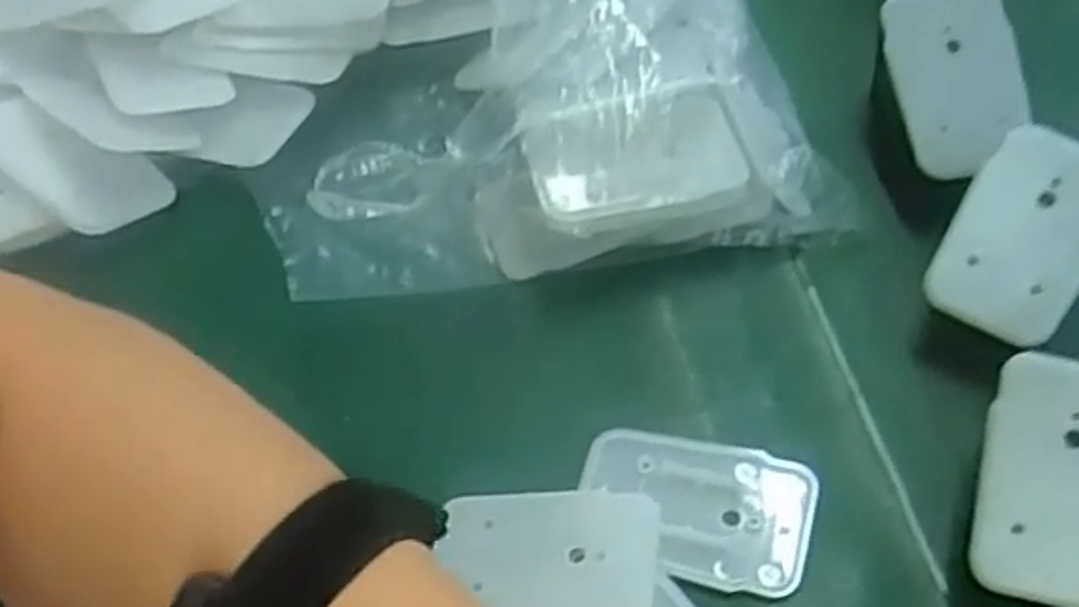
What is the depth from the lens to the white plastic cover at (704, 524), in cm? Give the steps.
Edges: (578, 484), (813, 527)
Actual span across the view: about 7.2 cm
Apparent span = sqrt((813 - 578)^2 + (527 - 484)^2) = 239 px
Focal length: about 1120 px
Distance from the camera = focal length * actual span / apparent span = 1120 * 7.2 / 239 = 33.7 cm
